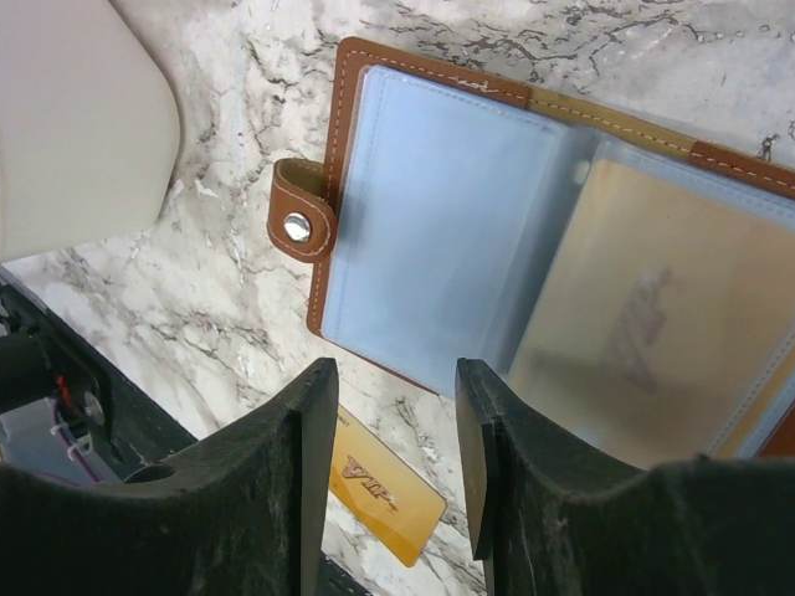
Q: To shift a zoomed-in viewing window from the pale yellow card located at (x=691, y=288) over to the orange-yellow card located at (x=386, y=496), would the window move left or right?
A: Left.
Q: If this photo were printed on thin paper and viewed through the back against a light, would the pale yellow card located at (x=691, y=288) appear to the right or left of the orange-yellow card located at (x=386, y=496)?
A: Left.
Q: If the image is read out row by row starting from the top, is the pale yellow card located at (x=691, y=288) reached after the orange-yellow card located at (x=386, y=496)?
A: No.
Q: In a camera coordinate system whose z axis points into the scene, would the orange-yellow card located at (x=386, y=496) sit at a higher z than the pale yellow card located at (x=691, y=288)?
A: Yes.
